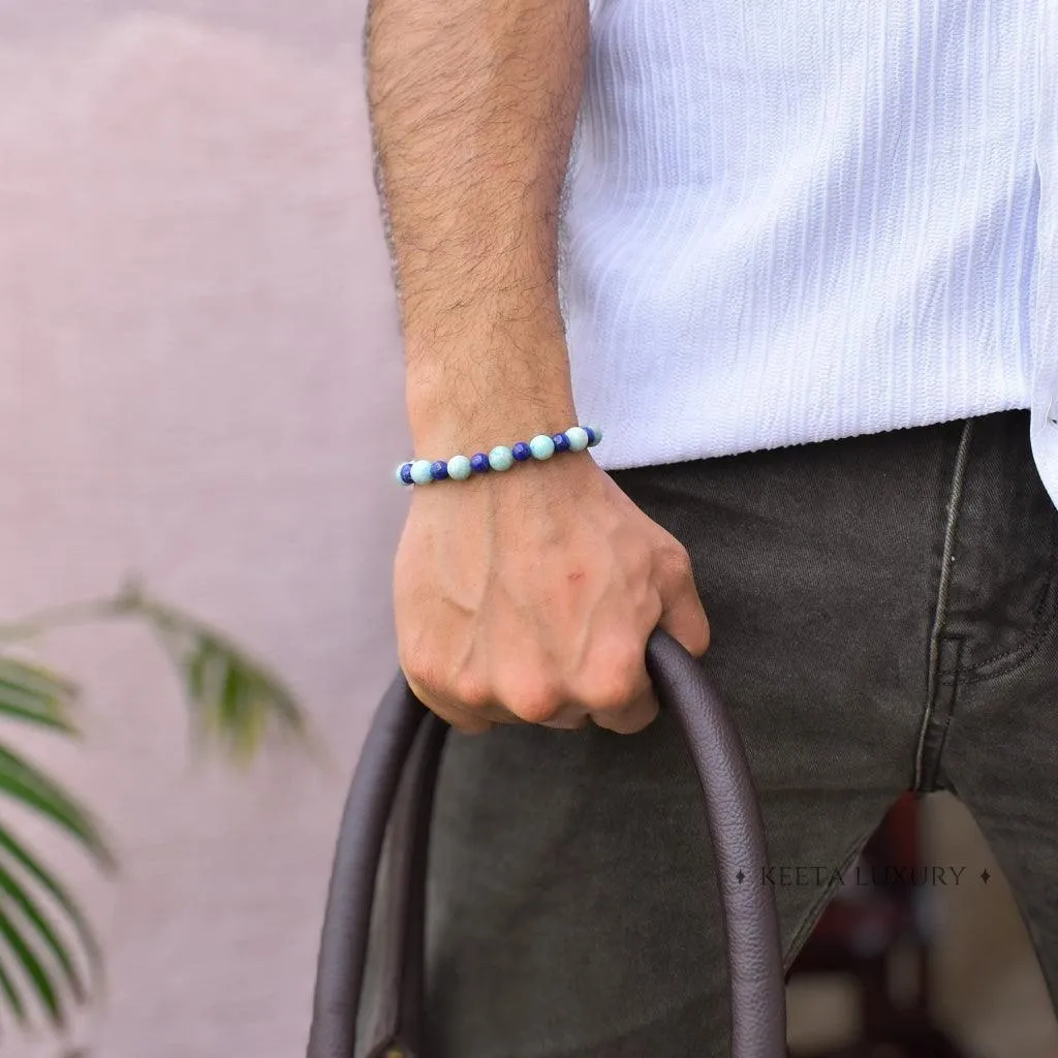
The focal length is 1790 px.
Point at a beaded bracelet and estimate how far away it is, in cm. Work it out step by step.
Position in the image: (497, 456)
Endpoints: (396, 477), (601, 435)
Apparent size = √((601 − 396)² + (477 − 435)²) = 209 px
Physical size ≈ 7.0 cm
Distance from the camera = focal length × physical size ÷ apparent size = 1790 × 7.0 ÷ 209 = 60.0 cm
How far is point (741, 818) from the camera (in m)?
0.579
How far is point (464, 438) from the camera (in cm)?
60.6
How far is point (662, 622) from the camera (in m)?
0.607
